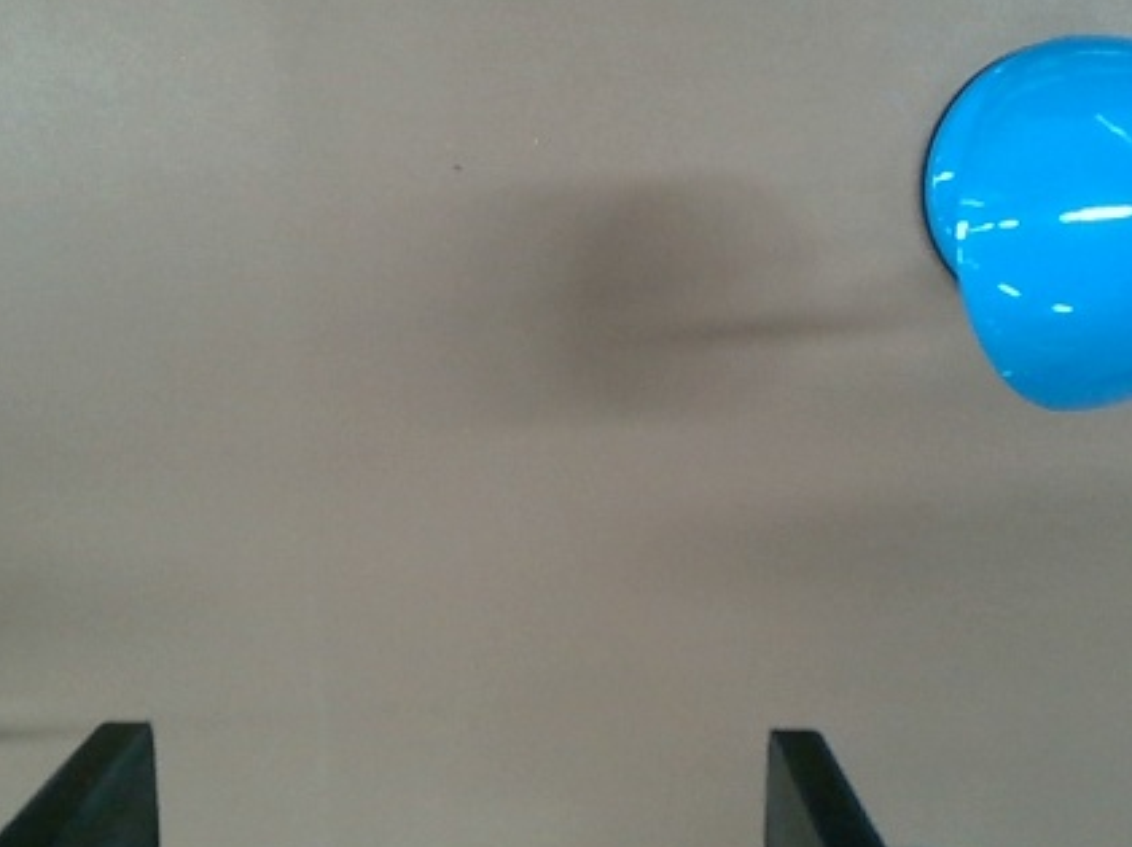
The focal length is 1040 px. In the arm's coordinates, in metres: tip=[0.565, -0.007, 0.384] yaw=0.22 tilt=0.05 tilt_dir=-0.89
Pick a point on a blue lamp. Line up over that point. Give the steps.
Blue lamp: pixel (1127, 208)
Going straight down, the gripper lands at: (495, 369)
Gap right in the picture ≈ 0.183 m
Gap up in the picture ≈ 0.083 m
Picture right, in the arm's axes = (cos(yaw), sin(yaw)) = (cos(0.22), sin(0.22)) = (0.976, 0.218)
Picture up, in the arm's axes = (-sin(yaw), cos(yaw)) = (-0.218, 0.976)
Move = gap right × picture right + gap up × picture up = 0.183 × (0.976, 0.218) + 0.083 × (-0.218, 0.976) = (0.161, 0.121) m
Goal = tip + move = (0.565, -0.007) + (0.161, 0.121) = (0.726, 0.114) m
Length of the move = √(0.161² + 0.121²) = 0.201 m
Already lined up (within 0.02 m)? 0.201 ≥ 0.02, so no
